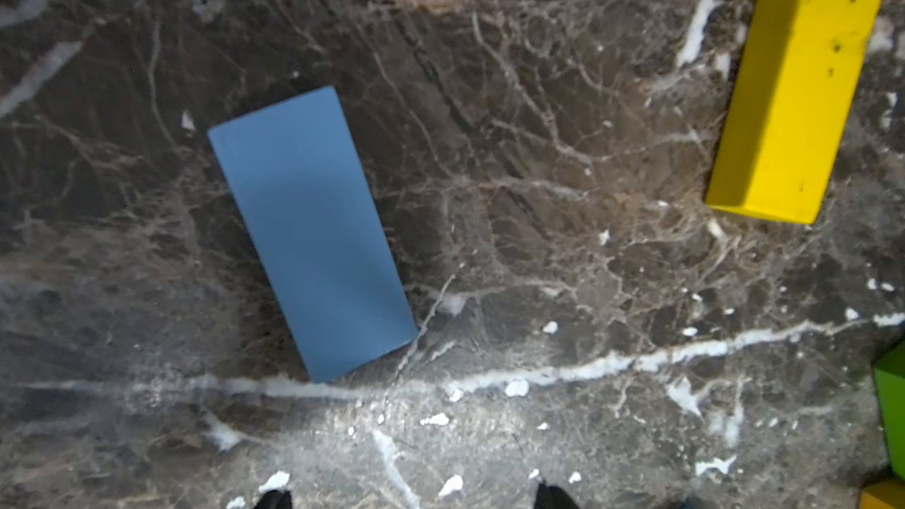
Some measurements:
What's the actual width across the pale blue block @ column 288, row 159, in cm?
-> 2.9 cm
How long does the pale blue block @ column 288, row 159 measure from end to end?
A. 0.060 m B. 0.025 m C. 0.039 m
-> A. 0.060 m
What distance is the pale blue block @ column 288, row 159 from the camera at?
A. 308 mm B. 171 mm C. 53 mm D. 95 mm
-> D. 95 mm
